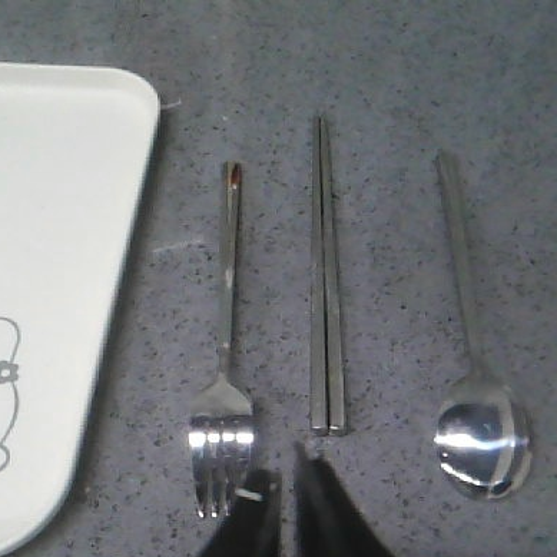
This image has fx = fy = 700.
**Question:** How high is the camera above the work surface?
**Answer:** 0.255 meters.

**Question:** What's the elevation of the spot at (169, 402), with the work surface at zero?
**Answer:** 0.000 meters.

